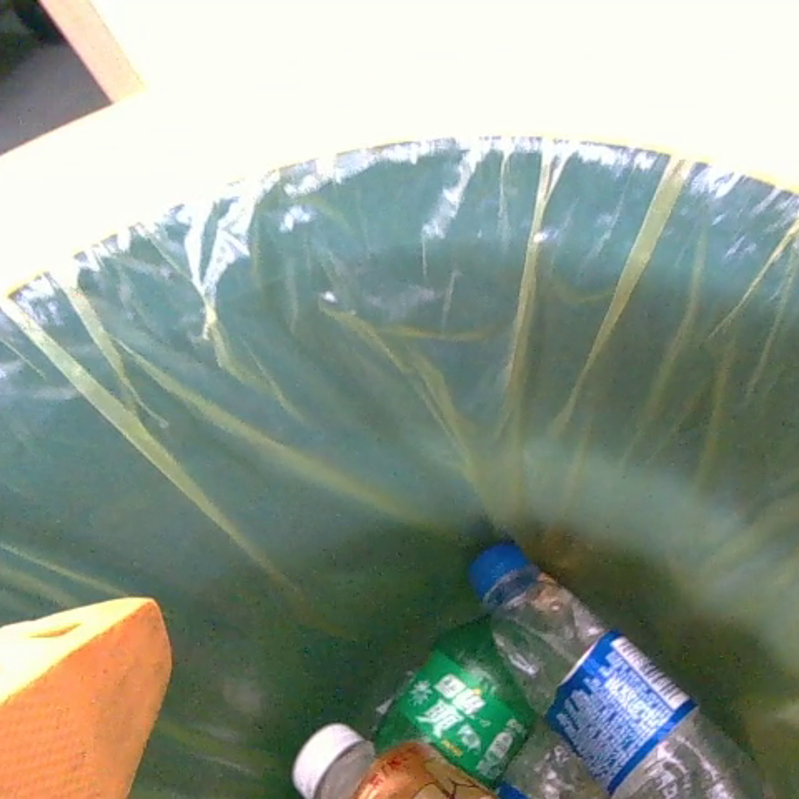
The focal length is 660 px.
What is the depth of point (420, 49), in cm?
14.3
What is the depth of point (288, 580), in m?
0.244
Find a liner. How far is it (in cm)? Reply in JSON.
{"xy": [630, 333], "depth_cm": 17.1}
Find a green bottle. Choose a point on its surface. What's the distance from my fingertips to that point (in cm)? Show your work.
Where the fingertips would meet: pixel (496, 631), depth ≈ 9.4 cm
Green bottle: pixel (455, 708), depth ≈ 29.8 cm
Forward = object depth − fingertip depth = 29.8 − 9.4 = 20.4 cm
Right of the fingertips ≈ -1.7 cm
Down from the fingertips ≈ 10.9 cm
Total distance = √(forward² + right² + down²) = √(20.4² + (-1.7)² + 10.9²) = 23.2 cm
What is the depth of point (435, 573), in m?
0.301
